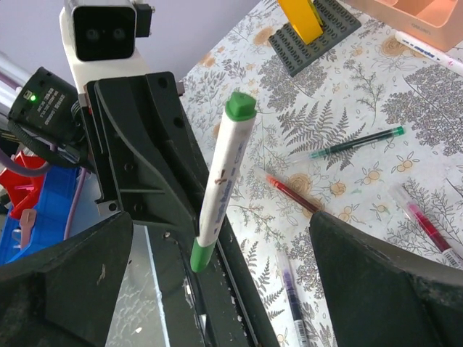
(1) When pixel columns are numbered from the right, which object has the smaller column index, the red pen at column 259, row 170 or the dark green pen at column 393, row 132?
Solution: the dark green pen
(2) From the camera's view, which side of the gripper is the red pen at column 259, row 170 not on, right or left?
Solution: left
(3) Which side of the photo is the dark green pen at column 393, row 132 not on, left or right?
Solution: left
